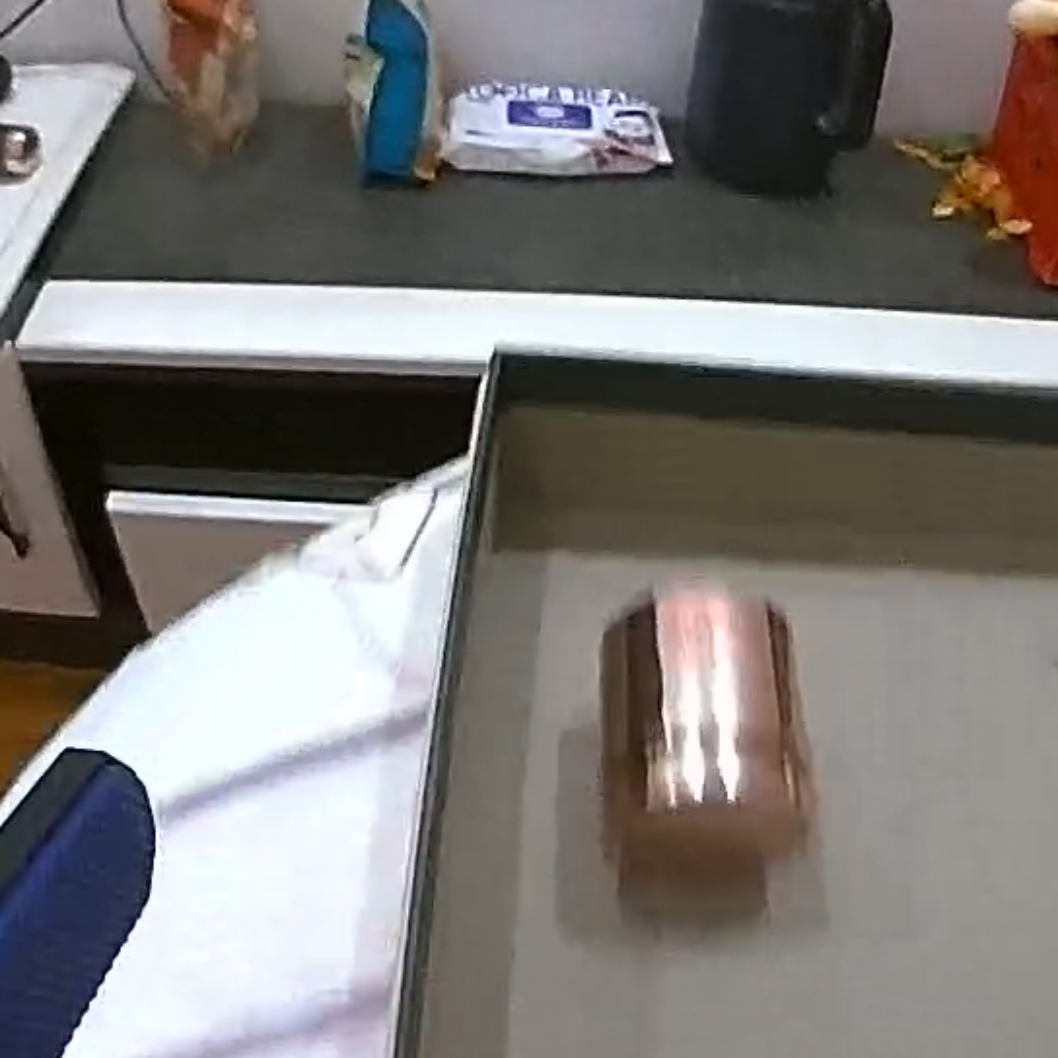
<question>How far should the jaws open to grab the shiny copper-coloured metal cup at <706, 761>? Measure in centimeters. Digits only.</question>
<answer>4</answer>
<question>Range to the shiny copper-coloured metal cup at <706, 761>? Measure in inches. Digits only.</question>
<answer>9</answer>
